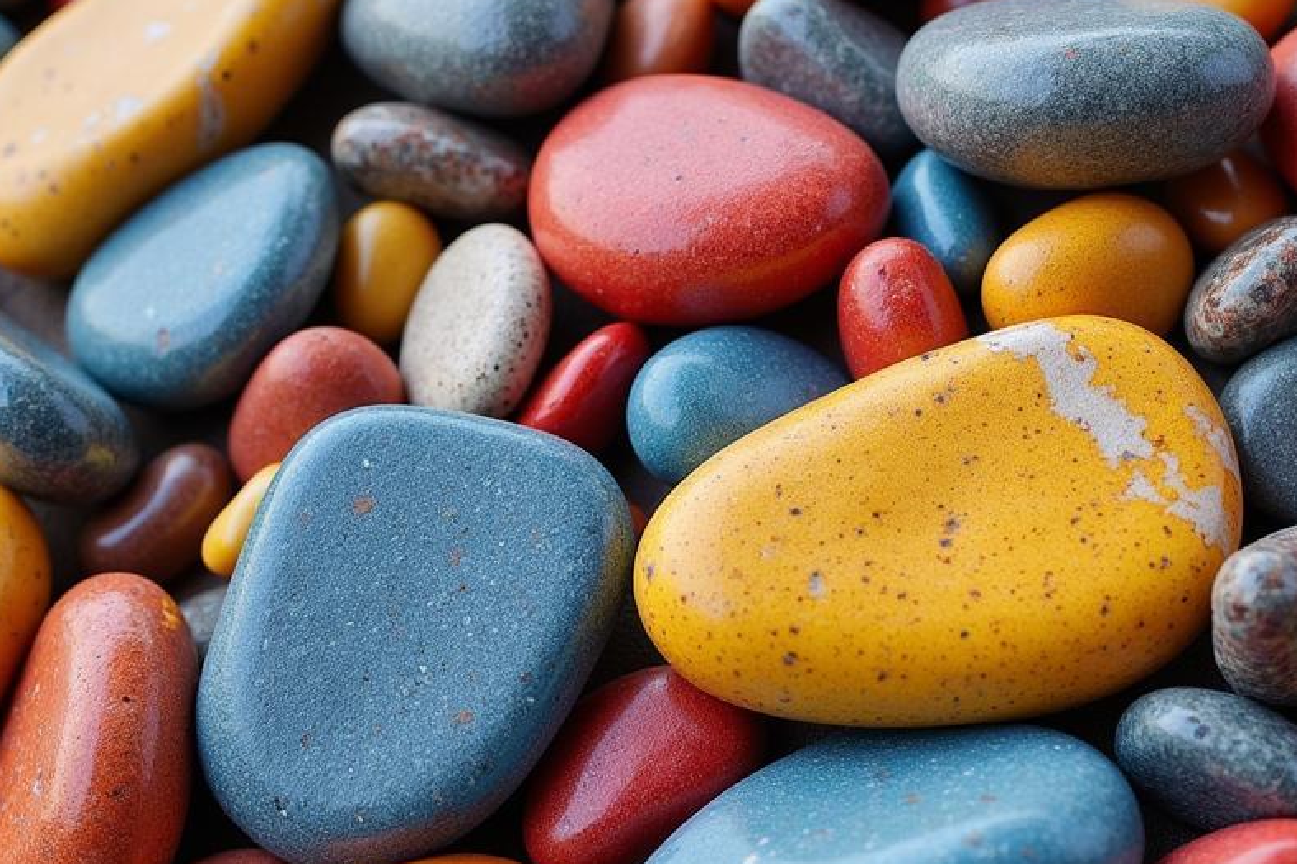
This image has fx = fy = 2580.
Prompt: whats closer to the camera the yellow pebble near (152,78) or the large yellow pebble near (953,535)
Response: large yellow pebble

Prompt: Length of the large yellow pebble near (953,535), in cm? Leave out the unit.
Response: 5.2

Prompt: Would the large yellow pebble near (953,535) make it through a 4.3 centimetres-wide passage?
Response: Yes

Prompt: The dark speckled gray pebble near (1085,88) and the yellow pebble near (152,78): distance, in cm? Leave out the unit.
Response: 9.5

